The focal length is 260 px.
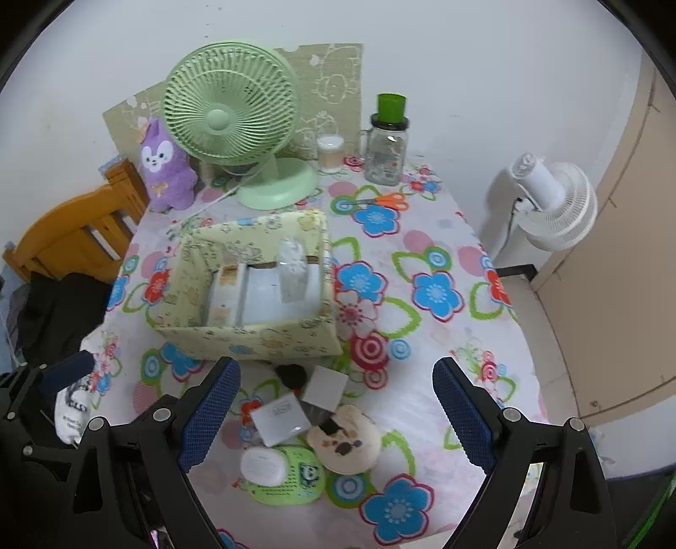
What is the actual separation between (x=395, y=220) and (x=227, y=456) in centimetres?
44.4

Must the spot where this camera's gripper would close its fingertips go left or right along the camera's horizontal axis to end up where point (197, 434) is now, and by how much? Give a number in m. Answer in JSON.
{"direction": "left", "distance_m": 0.047}

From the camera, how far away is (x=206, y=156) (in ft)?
1.10

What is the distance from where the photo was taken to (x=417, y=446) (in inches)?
9.83

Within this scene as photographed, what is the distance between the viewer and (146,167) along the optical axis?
0.41 m

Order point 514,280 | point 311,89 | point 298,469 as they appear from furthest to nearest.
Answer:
1. point 514,280
2. point 311,89
3. point 298,469

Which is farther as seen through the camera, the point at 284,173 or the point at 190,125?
the point at 284,173

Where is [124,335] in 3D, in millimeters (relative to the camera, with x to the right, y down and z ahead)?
(-362, 80, 330)

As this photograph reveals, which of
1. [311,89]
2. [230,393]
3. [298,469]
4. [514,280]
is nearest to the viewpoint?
[230,393]

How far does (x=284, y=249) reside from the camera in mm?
300

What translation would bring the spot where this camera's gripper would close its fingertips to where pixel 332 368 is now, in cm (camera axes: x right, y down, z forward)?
(-0.5, 6.1, 17.8)

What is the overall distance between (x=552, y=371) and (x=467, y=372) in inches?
46.39

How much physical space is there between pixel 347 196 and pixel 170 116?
13.86 inches

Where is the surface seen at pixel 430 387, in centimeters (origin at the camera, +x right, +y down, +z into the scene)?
(11.5, 12.1, 28.7)

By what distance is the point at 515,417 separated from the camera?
62 millimetres

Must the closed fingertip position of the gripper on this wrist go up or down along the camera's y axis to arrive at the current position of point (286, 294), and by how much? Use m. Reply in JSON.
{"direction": "up", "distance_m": 0.029}

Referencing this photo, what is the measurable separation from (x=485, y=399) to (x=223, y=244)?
1.132 ft

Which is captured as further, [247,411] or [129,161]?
[129,161]

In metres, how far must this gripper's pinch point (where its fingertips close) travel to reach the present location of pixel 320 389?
0.16

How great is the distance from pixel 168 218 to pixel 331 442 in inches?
21.56

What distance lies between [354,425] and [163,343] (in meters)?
0.30

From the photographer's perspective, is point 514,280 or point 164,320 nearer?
point 164,320

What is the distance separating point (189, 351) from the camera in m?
0.27

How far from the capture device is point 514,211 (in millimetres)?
578

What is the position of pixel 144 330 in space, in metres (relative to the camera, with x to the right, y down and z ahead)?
(-0.312, 0.067, 0.336)

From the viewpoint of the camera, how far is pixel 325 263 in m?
0.27

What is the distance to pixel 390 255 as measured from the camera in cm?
39.7
